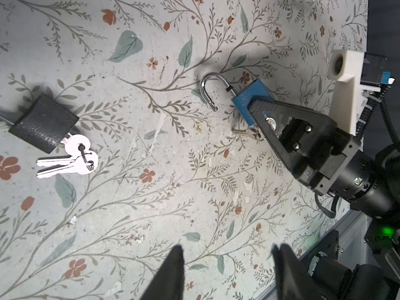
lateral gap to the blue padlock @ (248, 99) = right: 25 millimeters
